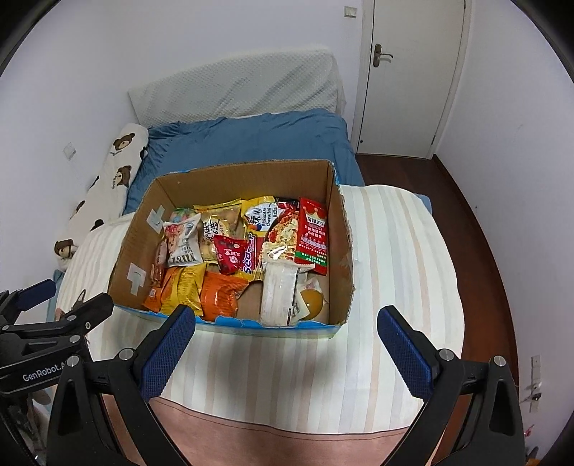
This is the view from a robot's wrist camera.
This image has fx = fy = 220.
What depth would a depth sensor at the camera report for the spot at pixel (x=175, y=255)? Roughly 32.9 cm from the viewpoint.
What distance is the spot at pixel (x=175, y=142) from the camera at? The depth is 118.3 cm.
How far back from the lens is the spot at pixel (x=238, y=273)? The camera is 32.3 cm from the spot at pixel (x=238, y=273).
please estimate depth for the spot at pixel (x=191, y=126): Close to 125.4 cm.
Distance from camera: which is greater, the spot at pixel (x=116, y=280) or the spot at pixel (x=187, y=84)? That's the spot at pixel (x=187, y=84).
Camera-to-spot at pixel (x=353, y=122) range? It's roughly 146.6 cm from the lens.
